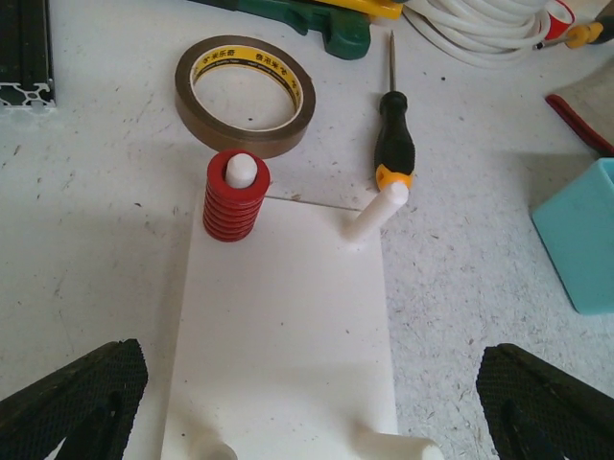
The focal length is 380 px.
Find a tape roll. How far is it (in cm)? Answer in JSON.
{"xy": [221, 52], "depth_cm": 27.5}
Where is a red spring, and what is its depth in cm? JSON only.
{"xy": [231, 208], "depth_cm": 18.0}
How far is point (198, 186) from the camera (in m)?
0.241
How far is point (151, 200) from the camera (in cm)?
22.8
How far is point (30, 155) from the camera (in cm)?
21.7
